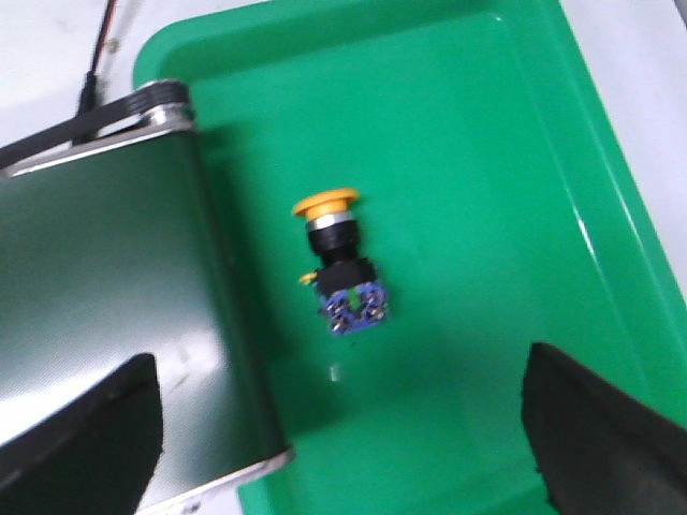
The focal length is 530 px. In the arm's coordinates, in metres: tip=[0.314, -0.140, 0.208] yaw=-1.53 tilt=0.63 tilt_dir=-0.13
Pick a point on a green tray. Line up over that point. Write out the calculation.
Green tray: pixel (509, 236)
Where the gripper would land: (311, 388)
Offset right in the picture ≈ 0.125 m
Offset up in the picture ≈ 0.090 m
Picture right, in the arm's axes = (cos(yaw), sin(yaw)) = (cos(-1.53), sin(-1.53)) = (0.041, -0.999)
Picture up, in the arm's axes = (-sin(yaw), cos(yaw)) = (0.999, 0.041)
Move = offset right × picture right + offset up × picture up = 0.125 × (0.041, -0.999) + 0.090 × (0.999, 0.041) = (0.095, -0.121) m
Goal = tip + move = (0.314, -0.140) + (0.095, -0.121) = (0.409, -0.261) m
Length of the move = √(0.095² + (-0.121)²) = 0.154 m
Lined up before moving (within 0.02 m)? 0.154 ≥ 0.02, so no
